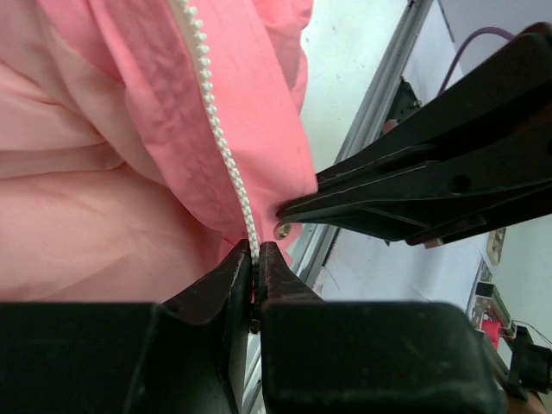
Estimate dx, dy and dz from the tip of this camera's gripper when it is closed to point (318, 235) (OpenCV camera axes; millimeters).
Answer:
(57, 10, 206)

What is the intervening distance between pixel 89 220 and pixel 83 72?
2.84 inches

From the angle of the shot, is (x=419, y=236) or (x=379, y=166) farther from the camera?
(x=419, y=236)

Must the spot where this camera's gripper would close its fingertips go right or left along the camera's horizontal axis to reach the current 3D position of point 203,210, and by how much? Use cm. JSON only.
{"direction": "left", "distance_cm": 2.2}

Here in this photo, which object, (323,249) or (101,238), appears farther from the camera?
(323,249)

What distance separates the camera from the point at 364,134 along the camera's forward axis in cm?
40.8

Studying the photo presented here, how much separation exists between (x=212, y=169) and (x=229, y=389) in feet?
0.258

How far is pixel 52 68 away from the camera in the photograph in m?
0.125

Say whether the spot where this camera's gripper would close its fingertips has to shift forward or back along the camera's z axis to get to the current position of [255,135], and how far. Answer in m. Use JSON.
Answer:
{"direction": "back", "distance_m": 0.021}

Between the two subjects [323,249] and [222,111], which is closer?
[222,111]

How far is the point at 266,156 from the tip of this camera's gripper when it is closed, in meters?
0.041

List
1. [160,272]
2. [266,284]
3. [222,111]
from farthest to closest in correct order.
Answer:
[160,272], [222,111], [266,284]

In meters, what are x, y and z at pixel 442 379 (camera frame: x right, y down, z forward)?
(0.016, 0.015, 0.030)

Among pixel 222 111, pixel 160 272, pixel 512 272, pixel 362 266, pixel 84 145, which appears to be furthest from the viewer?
pixel 512 272

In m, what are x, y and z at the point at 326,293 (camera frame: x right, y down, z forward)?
(0.060, 0.088, 0.359)

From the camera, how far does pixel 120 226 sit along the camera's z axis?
6.51 inches

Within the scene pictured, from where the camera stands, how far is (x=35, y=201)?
0.151 m

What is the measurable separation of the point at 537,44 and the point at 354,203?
3.49 inches

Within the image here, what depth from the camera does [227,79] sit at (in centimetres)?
11.8

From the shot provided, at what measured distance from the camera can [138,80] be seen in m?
0.111

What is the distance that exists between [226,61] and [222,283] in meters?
0.076

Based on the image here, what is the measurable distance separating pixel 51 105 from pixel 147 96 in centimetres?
4.8

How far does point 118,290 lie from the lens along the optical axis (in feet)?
0.525

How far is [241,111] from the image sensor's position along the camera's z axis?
0.408 feet

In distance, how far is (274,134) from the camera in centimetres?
13.5

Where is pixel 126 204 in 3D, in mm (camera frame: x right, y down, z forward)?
(-72, -3, 170)

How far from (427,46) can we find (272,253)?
54.7cm
